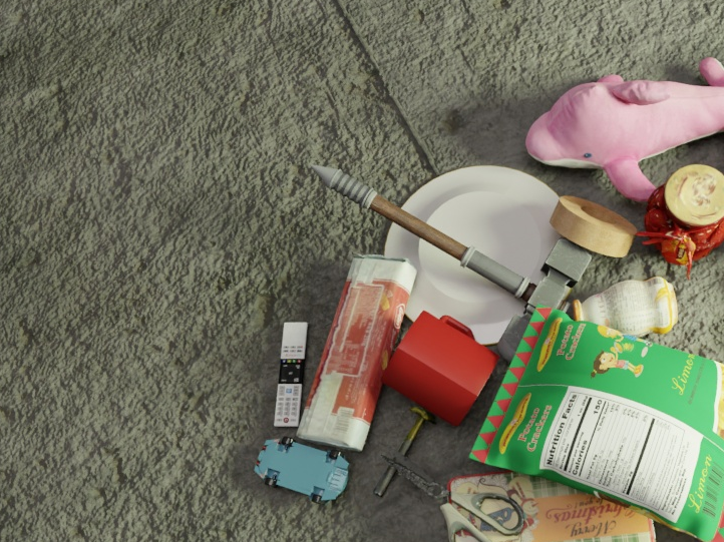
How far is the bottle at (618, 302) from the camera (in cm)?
99.9
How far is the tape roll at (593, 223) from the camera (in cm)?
101.9
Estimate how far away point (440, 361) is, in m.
0.951
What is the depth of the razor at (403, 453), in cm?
99.7
